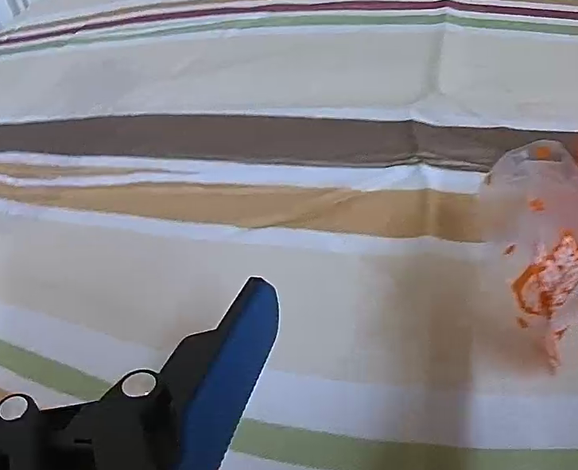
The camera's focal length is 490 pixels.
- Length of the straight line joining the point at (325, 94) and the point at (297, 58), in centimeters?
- 4.1 cm
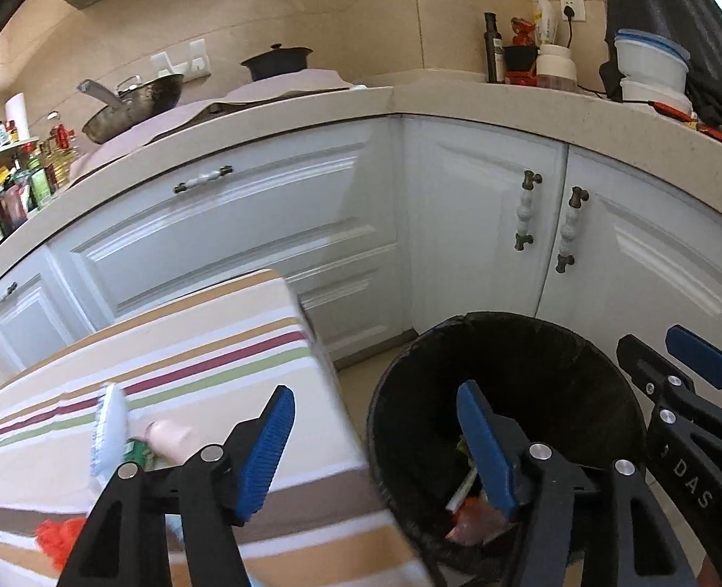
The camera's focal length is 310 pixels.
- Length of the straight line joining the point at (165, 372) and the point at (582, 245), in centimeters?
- 47.9 cm
